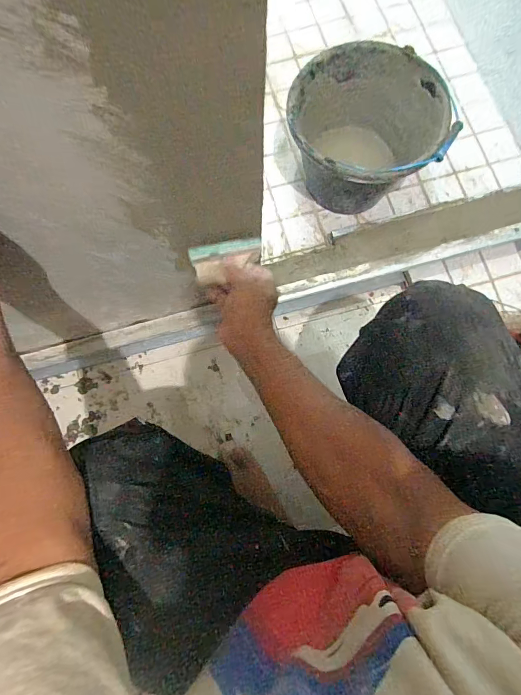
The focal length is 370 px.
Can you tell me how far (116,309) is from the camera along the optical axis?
2.038 ft

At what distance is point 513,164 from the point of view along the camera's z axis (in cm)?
84.2

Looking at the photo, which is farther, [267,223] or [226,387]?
[267,223]

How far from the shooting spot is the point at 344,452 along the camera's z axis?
0.383 m

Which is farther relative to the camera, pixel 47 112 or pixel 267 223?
pixel 267 223

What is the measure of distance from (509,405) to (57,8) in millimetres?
440

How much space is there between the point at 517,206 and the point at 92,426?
0.998 meters

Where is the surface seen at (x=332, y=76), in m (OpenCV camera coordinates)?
(0.142, -0.535, 0.726)

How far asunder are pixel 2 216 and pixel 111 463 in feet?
0.827

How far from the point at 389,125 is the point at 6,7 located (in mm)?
728

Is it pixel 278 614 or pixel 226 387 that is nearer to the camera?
pixel 278 614

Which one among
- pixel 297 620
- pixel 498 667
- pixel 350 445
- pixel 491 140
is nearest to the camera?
pixel 498 667

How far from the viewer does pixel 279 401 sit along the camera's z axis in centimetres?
43.3

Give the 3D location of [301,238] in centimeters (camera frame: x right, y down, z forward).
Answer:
(9.0, -24.1, 81.0)

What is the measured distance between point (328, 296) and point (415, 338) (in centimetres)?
43.5

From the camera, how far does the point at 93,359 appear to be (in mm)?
755

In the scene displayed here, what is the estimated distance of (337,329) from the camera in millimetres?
787

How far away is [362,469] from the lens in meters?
0.368

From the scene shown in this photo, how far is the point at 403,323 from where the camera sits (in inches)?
14.93

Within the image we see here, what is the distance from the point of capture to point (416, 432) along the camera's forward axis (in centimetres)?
36.6

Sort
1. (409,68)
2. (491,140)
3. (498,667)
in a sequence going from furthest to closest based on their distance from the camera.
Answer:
(491,140) > (409,68) > (498,667)

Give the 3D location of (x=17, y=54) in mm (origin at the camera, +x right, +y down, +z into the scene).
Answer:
(-150, -180, 226)

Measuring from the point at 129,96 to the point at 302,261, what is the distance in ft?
1.754
